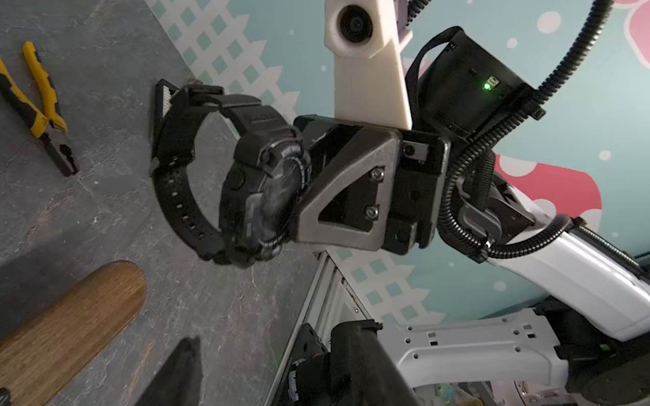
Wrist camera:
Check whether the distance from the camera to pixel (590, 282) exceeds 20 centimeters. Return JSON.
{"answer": true}
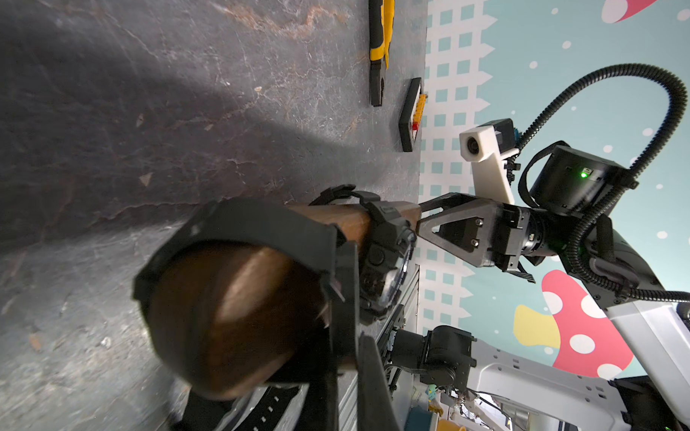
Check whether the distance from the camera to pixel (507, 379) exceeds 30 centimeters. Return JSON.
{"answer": true}
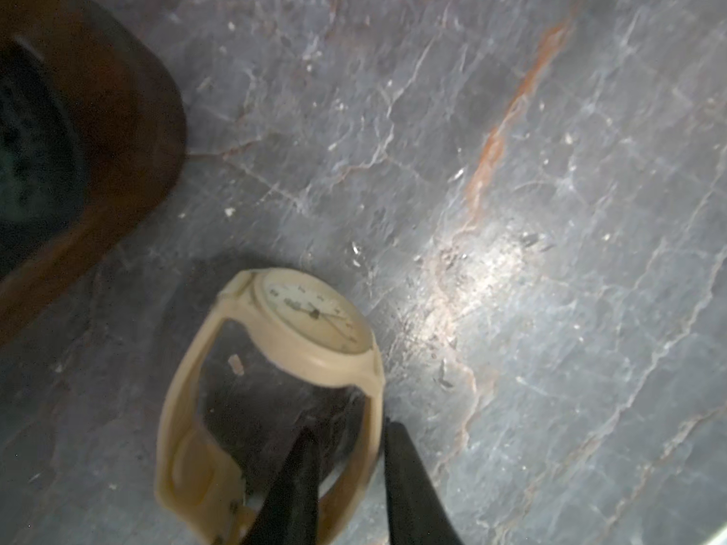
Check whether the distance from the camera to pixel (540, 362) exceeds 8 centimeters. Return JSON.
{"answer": true}
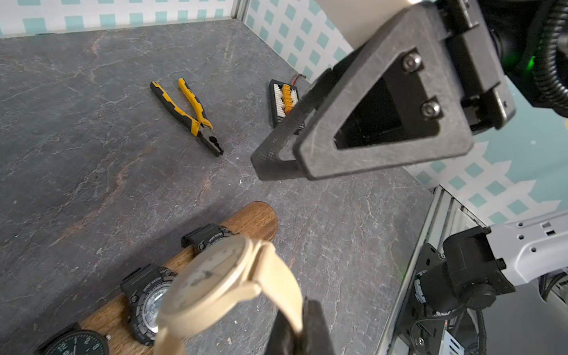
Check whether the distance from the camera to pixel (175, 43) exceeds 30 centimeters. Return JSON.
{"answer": true}
